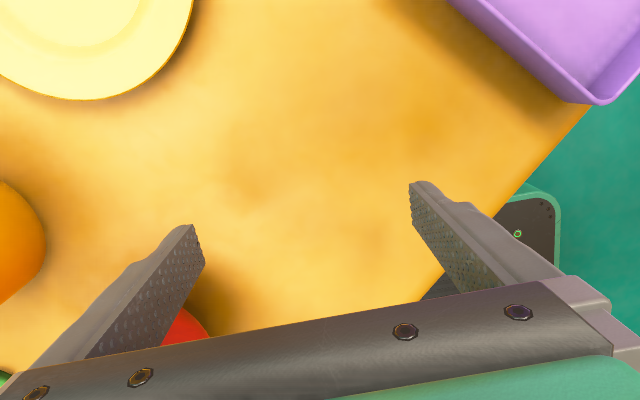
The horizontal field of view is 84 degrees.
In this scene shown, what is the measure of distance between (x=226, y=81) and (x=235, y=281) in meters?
0.14

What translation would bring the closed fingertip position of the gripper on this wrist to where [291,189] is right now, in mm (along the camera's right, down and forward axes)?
(-10, -20, 47)

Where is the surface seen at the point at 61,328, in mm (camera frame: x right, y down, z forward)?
(-189, 94, 261)

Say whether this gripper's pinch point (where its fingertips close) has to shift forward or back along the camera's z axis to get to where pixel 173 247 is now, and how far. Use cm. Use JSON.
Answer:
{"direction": "back", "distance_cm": 2.8}

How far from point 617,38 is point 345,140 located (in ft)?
0.55

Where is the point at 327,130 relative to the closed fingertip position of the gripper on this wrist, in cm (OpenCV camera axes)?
(1.3, -5.6, 3.6)

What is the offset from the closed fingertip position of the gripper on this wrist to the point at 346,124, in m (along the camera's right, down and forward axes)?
(0.025, -0.059, 0.035)

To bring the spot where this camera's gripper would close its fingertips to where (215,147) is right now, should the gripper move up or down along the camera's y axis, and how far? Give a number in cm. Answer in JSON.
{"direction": "up", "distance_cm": 4.5}

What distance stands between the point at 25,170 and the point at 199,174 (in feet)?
0.35

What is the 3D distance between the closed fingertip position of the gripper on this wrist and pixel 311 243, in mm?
63

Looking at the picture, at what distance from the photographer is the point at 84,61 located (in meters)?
0.19

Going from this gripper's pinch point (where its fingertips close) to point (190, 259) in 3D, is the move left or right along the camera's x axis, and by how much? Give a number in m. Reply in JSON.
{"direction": "left", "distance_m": 0.054}

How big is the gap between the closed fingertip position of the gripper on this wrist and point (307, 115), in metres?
0.07

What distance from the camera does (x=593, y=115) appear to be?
1.00 m

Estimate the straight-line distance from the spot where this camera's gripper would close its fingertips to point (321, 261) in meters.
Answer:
0.07

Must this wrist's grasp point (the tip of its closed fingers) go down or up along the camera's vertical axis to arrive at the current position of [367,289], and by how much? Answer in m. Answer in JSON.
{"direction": "down", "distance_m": 0.052}

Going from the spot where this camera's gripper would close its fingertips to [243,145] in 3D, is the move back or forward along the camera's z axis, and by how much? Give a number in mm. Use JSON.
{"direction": "forward", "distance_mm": 37}

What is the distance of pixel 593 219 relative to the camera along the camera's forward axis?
1.10 m

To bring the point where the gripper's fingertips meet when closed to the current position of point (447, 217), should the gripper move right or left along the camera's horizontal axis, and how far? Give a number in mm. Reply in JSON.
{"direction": "right", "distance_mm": 56}

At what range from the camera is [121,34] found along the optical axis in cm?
19.4
